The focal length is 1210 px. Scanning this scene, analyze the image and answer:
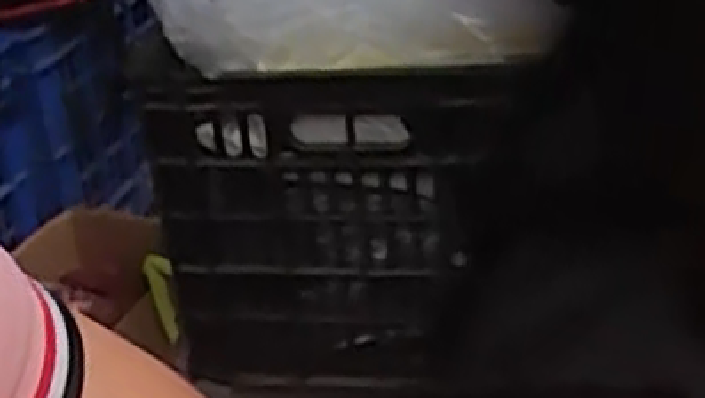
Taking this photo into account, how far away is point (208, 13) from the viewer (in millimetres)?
872

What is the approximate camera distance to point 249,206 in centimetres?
91.1

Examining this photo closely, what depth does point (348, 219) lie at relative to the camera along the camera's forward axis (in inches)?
36.02

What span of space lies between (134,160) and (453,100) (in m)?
0.273

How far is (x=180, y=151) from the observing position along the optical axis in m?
0.902

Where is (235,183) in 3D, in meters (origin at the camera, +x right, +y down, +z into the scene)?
(-0.087, -0.011, 0.904)

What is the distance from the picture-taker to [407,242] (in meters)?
0.916

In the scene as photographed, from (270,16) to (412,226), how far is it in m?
0.188

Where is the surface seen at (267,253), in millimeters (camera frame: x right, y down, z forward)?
(-69, 44, 976)

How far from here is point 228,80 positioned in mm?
870

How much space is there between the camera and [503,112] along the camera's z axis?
79.4cm

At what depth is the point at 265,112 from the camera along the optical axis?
87.3 cm

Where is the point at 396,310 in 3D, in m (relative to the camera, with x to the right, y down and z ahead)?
(0.035, 0.087, 0.953)

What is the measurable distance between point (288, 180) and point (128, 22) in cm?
88.3

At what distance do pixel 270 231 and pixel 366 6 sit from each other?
194mm

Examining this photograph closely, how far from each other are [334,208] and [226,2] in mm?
172

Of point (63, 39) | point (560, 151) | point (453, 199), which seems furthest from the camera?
point (63, 39)

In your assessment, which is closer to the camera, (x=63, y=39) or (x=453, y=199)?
(x=453, y=199)

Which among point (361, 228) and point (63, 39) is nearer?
point (361, 228)

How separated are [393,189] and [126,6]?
0.925 m

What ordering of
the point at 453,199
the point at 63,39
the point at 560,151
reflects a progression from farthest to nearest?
the point at 63,39
the point at 453,199
the point at 560,151

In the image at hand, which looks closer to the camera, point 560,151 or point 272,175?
point 560,151

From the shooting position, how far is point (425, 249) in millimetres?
911
